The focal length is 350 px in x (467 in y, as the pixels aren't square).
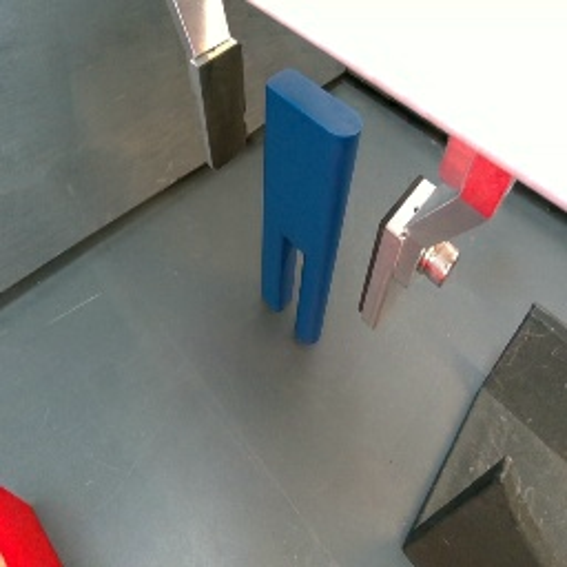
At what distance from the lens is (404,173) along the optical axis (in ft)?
0.89

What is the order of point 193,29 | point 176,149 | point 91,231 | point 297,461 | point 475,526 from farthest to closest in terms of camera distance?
point 176,149, point 91,231, point 297,461, point 193,29, point 475,526

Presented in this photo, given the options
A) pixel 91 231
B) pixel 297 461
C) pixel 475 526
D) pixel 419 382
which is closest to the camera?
pixel 475 526

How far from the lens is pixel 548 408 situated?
164 mm

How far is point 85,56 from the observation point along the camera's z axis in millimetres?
208

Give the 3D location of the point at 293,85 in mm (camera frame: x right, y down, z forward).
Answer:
(6, -55, 128)

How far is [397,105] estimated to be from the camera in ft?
1.02

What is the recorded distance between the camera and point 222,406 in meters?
0.17

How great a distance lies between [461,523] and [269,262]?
11.7 cm

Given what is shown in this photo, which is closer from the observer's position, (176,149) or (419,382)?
(419,382)

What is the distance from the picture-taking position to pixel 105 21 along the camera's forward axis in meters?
0.21

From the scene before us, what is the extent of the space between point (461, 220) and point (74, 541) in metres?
0.17

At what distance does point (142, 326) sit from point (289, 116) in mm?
121

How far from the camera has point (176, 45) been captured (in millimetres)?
238

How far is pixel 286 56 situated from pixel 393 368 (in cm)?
21.3

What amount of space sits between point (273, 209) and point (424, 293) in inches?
4.43

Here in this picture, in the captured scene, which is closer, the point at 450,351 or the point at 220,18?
the point at 220,18

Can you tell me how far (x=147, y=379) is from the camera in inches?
6.98

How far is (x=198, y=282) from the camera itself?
8.23 inches

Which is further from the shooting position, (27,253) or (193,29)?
(27,253)

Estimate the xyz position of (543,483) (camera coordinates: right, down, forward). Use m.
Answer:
(0.121, 0.068, 0.155)

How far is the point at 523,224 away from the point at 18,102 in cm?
33.3

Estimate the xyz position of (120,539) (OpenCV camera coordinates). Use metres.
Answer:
(-0.065, 0.080, 0.142)
